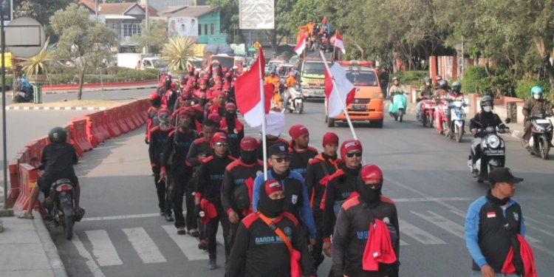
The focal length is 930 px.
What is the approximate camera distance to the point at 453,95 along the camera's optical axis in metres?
25.2

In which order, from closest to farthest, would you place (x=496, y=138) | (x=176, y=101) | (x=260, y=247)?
(x=260, y=247), (x=496, y=138), (x=176, y=101)

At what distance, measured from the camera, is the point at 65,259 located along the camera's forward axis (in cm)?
1091

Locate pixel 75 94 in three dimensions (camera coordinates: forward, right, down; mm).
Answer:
(53594, -11569, -2505)

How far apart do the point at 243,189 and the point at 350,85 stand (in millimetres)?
3605

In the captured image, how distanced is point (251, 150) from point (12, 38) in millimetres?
6326

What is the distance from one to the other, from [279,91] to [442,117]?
11564 millimetres

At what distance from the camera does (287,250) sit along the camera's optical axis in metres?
6.55

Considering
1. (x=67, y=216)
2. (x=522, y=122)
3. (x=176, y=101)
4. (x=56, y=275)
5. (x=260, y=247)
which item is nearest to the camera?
(x=260, y=247)

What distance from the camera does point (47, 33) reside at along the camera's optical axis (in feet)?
261

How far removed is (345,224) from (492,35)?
25216mm

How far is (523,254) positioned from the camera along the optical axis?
6.65m

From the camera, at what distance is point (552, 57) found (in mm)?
29656

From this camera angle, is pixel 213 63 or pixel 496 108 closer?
pixel 496 108

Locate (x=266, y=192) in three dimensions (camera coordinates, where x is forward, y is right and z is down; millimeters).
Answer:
(6570, -75, 380)

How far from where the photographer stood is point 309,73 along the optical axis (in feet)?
136

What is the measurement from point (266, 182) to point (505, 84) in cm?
3027

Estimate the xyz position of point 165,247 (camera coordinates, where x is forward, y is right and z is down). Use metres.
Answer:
(11.45, -1.36, 1.33)

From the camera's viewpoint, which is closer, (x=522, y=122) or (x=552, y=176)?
(x=552, y=176)

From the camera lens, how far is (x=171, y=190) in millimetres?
12578

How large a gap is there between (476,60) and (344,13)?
77.0 ft

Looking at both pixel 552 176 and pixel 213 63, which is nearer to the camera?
pixel 552 176

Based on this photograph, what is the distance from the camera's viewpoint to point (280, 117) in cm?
1176
